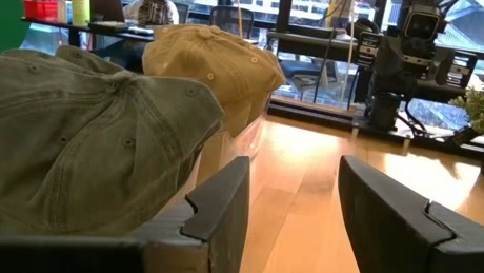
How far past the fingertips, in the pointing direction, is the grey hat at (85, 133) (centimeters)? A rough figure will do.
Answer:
12
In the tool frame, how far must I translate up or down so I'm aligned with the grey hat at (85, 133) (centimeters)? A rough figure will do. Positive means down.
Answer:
4
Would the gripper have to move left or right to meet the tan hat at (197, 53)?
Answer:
left
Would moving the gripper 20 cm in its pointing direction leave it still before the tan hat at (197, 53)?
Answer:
Yes
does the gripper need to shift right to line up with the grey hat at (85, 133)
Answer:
No
